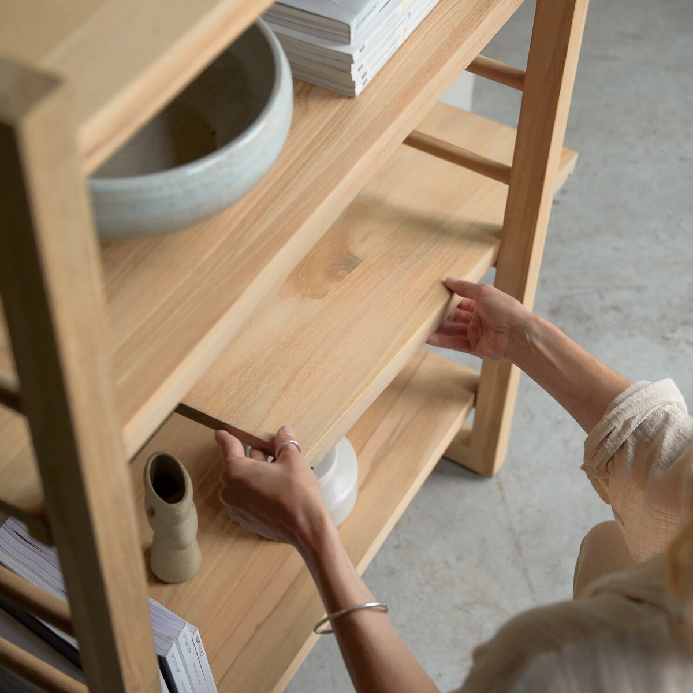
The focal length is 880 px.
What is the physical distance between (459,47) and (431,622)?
103cm

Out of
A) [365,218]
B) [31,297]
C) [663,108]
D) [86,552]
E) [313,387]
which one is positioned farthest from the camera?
[663,108]

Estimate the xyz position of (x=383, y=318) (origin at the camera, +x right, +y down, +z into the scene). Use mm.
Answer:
(47, -35, 1114)

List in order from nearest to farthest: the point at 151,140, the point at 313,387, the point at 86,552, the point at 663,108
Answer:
the point at 86,552 < the point at 151,140 < the point at 313,387 < the point at 663,108

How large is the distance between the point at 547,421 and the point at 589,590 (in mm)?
1052

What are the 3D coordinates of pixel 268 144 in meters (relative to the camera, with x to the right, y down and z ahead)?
(-0.06, -0.15, 0.66)

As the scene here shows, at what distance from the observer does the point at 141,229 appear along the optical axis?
2.04 ft

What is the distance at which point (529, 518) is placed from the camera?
1.68 metres

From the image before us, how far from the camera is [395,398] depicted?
158 cm

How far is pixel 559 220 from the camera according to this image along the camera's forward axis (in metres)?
2.14

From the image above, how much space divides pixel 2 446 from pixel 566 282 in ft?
5.15

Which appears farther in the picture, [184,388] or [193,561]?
[193,561]

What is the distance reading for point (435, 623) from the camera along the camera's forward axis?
156cm

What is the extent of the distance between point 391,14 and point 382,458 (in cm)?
81

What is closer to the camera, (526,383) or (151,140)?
(151,140)

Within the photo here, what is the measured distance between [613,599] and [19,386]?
50 centimetres

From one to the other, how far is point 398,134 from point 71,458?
0.47 metres

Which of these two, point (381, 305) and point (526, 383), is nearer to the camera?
point (381, 305)

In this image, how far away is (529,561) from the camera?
1629 millimetres

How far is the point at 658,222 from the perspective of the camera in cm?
214

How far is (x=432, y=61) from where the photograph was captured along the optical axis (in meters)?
0.91

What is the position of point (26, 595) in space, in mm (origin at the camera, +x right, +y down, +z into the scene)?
(-294, 229, 812)

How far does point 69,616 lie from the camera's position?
0.78m
